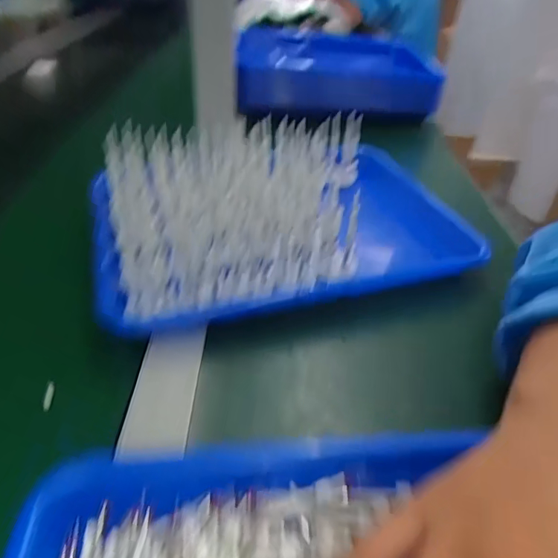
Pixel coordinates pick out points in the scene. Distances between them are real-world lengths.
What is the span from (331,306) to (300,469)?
0.490 ft

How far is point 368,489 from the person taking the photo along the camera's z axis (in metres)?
0.24

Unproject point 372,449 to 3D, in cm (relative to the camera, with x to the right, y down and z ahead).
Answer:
(5.0, 9.2, 24.5)

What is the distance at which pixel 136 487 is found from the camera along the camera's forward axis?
22.5cm

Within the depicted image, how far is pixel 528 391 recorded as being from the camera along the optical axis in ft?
0.73

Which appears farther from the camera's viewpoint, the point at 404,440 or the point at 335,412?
the point at 335,412

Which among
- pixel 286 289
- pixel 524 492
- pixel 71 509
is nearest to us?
pixel 524 492

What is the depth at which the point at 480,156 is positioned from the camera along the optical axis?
1778 mm

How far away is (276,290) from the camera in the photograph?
1.175 feet

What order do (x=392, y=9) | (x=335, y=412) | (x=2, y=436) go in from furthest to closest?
(x=392, y=9) → (x=2, y=436) → (x=335, y=412)

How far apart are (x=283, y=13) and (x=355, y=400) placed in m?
1.08

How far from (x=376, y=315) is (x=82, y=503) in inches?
9.52

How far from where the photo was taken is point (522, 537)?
16.1 cm

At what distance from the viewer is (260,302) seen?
0.35 meters

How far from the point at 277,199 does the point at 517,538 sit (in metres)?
0.35

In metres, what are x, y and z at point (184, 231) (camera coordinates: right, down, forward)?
(-0.086, -0.043, 0.413)

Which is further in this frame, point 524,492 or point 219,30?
point 219,30

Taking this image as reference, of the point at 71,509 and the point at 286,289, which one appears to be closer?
the point at 71,509

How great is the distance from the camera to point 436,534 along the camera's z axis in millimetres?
174

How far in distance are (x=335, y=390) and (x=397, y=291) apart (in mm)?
118

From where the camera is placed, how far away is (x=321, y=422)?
293mm

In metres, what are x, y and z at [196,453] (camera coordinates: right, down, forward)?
(-0.044, 0.093, 0.241)

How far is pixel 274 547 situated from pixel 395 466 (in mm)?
77
